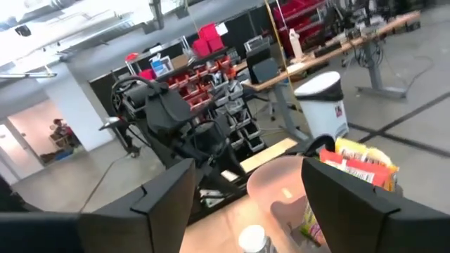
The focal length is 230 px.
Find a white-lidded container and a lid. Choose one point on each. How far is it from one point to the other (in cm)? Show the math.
White-lidded container: pixel (319, 95), depth ≈ 196.7 cm
Lid: pixel (322, 81), depth ≈ 208.7 cm
Gap across the image ≈ 16.0 cm
Depth gap = 208.7 − 196.7 = 12.0 cm
Distance = √(gap across the image² + depth gap²) = √(16.0² + 12.0²) = 20.0 cm
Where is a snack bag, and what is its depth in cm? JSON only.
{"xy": [354, 150], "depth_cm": 41.3}
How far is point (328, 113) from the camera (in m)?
2.072
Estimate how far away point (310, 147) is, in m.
0.664
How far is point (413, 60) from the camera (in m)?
3.136
